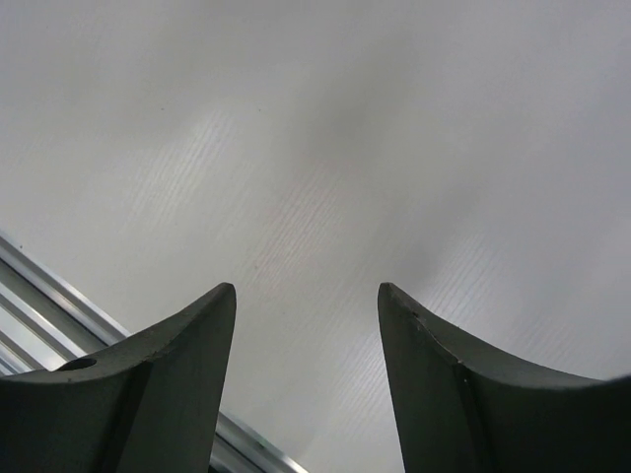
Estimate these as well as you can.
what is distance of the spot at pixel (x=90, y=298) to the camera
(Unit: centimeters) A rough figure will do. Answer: Roughly 33 centimeters.
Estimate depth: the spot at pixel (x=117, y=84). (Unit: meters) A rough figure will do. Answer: About 0.32 meters.
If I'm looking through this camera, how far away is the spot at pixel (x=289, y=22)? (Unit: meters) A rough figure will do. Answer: The depth is 0.29 meters.
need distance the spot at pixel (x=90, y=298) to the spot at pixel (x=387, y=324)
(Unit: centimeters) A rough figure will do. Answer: Best guess: 30 centimeters.
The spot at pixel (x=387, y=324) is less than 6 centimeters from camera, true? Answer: No
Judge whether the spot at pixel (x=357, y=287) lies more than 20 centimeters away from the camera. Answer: Yes
